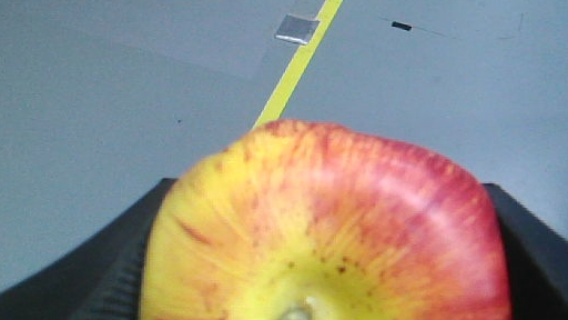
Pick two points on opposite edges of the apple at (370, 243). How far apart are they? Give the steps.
True span ≈ 6.3 cm
Opposite edges: (148, 243), (501, 243)
Span in the image = 501 − 148 = 353 px
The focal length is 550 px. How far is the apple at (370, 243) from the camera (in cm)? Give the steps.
Depth = focal length × true span ÷ span in the image = 550 × 6.3 ÷ 353 = 9.8 cm
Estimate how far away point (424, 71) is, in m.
1.626
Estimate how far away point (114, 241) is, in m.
0.096
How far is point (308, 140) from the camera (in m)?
0.103
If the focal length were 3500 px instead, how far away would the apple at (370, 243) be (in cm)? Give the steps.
Depth = focal length × true span ÷ span in the image = 3500 × 6.3 ÷ 353 = 62.5 cm
